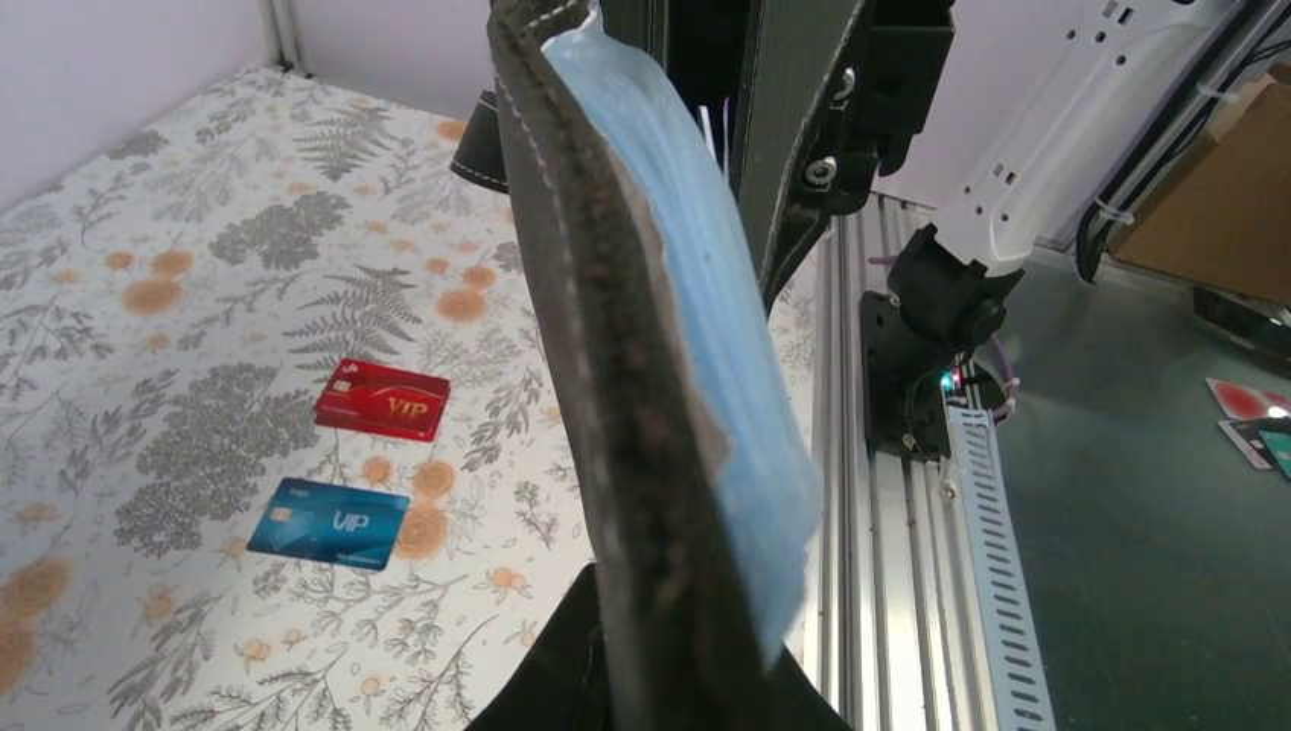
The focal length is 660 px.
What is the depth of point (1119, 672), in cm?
44.9
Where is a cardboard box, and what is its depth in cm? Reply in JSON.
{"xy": [1208, 235], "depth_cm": 76.6}
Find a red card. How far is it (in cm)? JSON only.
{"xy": [378, 399], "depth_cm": 49.2}
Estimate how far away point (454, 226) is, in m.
0.64
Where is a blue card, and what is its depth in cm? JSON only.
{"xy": [329, 524], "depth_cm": 42.1}
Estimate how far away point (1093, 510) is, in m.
0.54
